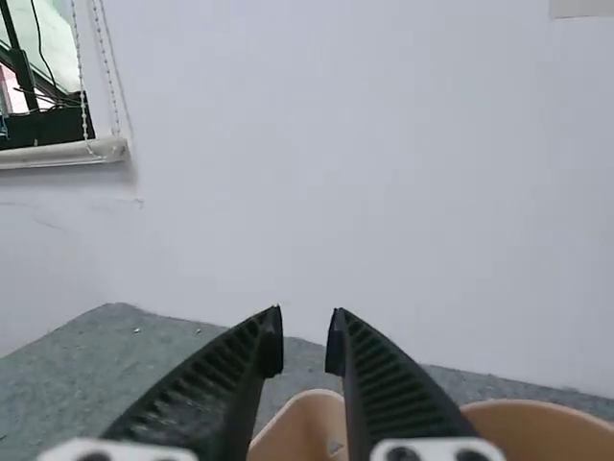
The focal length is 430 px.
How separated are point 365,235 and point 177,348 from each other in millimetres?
275

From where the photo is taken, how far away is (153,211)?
24.39 inches

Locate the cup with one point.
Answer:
[537,426]

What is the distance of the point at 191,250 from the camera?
24.19 inches

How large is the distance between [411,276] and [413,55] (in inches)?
8.88

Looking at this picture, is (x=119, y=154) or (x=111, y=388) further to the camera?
(x=119, y=154)

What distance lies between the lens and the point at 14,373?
21.63 inches

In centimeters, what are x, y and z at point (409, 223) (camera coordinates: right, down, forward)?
(11.2, -0.3, 45.9)

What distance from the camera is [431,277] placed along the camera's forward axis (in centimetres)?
46.8

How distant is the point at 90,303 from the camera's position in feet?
2.496

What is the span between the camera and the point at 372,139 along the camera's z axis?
445 millimetres

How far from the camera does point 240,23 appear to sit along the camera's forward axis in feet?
1.528

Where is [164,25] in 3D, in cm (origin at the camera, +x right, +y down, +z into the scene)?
(-16.0, -23.2, 50.7)

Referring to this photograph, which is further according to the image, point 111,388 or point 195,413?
point 111,388

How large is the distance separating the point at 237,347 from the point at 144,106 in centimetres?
52.5

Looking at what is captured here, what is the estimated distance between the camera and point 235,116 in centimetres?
50.7

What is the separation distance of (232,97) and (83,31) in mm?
229

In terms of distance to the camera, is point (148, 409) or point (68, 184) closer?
point (148, 409)
